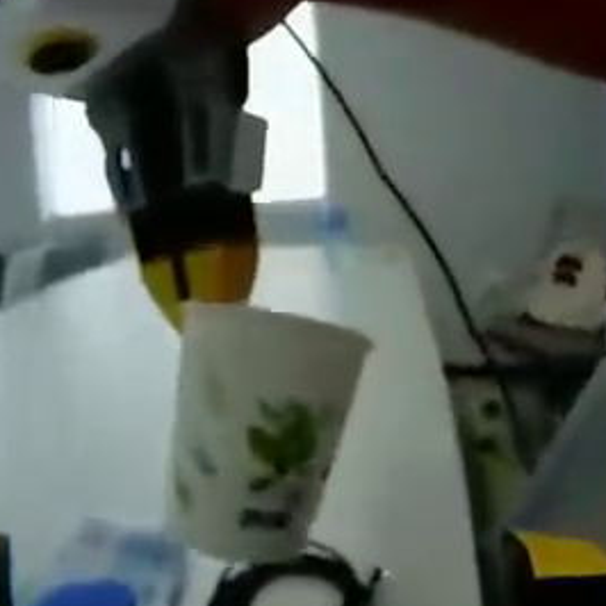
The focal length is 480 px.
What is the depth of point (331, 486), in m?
0.462
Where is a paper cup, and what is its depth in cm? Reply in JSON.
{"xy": [267, 381], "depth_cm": 14.5}
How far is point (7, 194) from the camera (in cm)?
278.6
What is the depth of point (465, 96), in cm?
195.8
